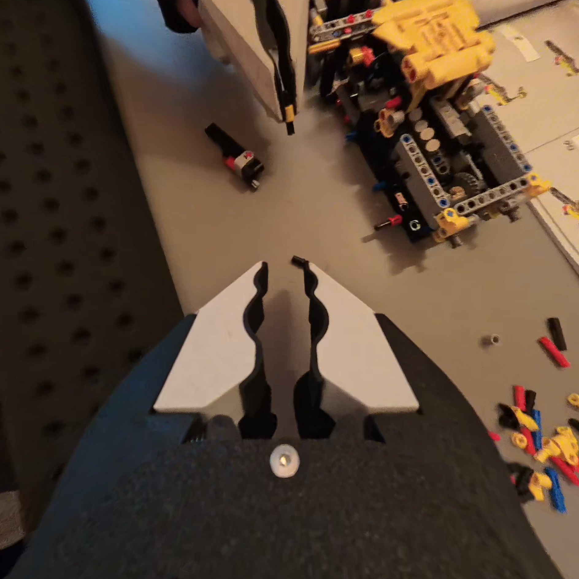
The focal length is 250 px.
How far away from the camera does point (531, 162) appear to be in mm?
211

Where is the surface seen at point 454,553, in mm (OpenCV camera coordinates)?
(26, 41, 39)

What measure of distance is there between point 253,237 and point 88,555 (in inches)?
6.47

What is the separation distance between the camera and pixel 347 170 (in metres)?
0.20

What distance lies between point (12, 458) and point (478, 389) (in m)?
0.28

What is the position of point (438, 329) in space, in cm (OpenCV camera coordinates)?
(10.7, 2.9, 17.8)

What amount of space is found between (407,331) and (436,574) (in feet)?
0.50

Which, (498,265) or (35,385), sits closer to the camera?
(35,385)

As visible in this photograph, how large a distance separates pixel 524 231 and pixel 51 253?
0.34 metres

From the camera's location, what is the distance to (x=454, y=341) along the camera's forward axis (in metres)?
0.18

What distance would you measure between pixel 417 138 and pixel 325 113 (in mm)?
81

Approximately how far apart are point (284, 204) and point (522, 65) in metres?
0.26

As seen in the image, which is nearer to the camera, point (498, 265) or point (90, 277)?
point (90, 277)

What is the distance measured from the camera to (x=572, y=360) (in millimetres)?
180

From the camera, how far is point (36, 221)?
15.1 cm

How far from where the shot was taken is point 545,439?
164 millimetres

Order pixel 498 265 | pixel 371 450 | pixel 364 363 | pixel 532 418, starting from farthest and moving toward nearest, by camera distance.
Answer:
pixel 498 265 → pixel 532 418 → pixel 364 363 → pixel 371 450

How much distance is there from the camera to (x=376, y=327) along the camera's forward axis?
8.8 cm

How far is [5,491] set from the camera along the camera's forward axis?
13.0cm

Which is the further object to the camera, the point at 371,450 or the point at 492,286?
the point at 492,286

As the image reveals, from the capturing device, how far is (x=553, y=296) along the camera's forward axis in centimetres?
18.9

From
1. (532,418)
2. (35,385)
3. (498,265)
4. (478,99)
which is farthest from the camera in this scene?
(478,99)

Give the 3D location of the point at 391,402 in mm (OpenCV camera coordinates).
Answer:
(26, 29, 64)
